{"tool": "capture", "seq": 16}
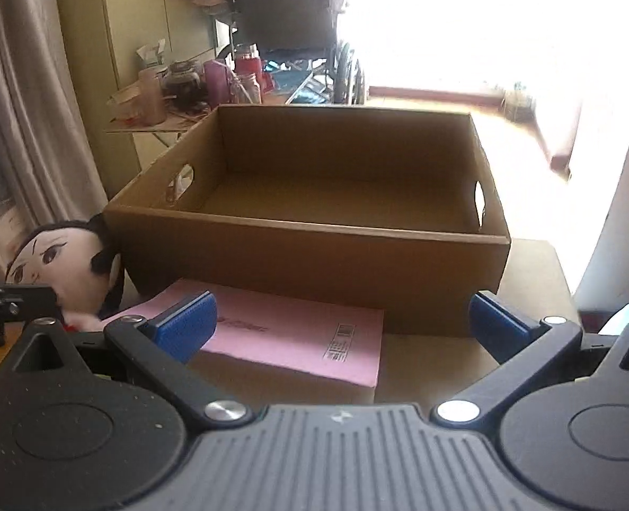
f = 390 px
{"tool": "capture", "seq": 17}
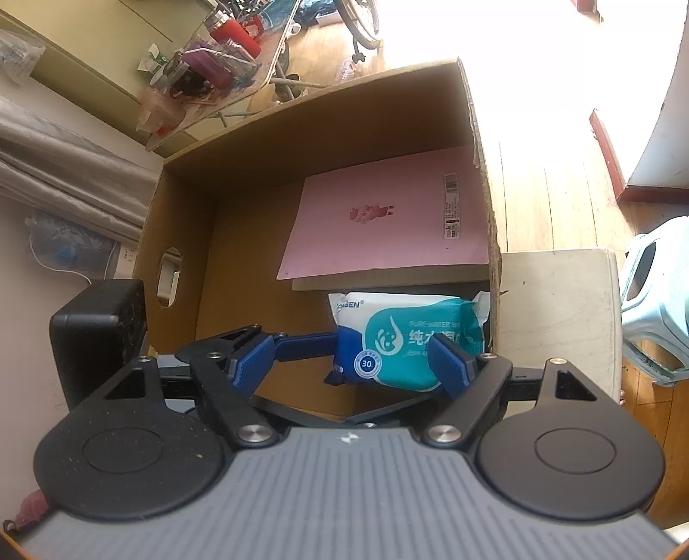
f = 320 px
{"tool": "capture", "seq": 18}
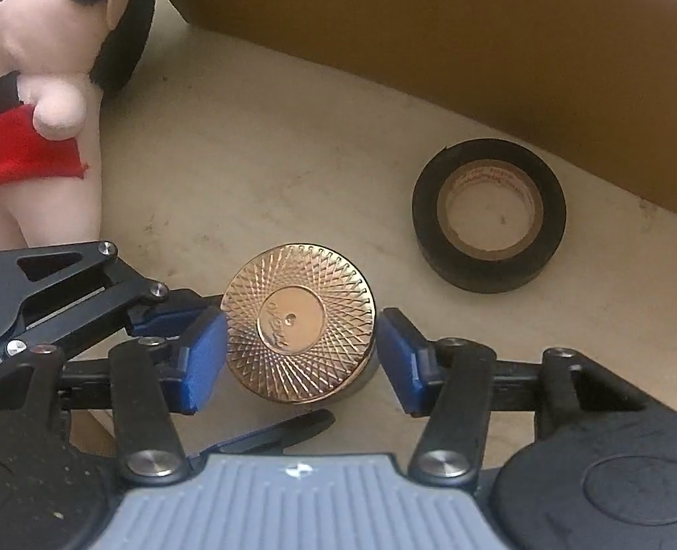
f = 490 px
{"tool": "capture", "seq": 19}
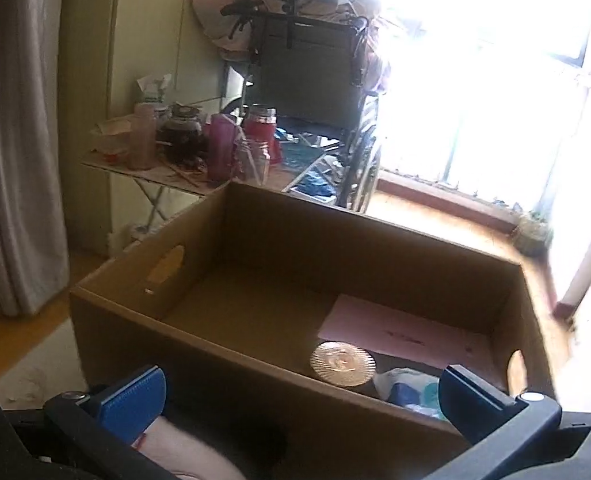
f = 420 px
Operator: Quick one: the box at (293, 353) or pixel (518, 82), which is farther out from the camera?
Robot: pixel (518, 82)
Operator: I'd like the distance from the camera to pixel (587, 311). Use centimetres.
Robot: 154.3 cm
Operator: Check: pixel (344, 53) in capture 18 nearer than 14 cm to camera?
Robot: no
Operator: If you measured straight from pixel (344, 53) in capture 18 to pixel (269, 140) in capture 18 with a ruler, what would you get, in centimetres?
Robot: 6.2 cm
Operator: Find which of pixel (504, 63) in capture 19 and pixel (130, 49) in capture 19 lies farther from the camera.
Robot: pixel (504, 63) in capture 19
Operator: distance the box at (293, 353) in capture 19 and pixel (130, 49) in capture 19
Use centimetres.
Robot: 125.3 cm
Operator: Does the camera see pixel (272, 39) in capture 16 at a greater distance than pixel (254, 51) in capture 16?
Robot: yes
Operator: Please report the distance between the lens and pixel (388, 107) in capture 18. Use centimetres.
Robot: 24.7 cm
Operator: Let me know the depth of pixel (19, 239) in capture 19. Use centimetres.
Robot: 111.4 cm
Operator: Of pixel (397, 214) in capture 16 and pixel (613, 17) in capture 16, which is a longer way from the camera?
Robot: pixel (613, 17) in capture 16
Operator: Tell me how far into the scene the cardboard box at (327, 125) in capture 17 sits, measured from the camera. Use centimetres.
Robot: 29.5 cm
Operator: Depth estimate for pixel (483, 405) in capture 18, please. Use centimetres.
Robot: 7.8 cm
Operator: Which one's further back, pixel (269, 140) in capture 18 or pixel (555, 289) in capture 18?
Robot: pixel (269, 140) in capture 18
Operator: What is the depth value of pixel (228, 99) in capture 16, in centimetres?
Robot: 106.8 cm
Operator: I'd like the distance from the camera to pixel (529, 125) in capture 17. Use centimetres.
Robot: 86.9 cm
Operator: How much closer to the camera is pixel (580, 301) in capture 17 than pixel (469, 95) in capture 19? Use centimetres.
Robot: 205.8 cm
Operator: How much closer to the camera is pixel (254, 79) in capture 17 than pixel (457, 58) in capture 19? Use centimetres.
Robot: 147.4 cm
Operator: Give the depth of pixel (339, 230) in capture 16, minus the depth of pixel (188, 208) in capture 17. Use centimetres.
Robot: -9.3 cm
